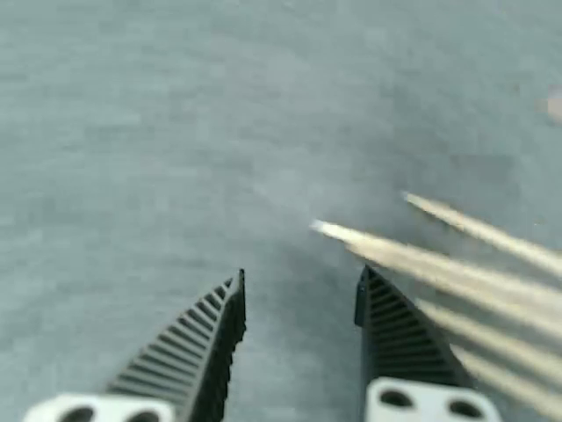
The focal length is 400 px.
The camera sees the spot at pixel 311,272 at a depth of 17 centimeters.
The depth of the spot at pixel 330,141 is 19 centimeters.
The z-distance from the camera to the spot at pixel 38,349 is 16 centimeters.
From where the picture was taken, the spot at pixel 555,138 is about 20 centimeters away.
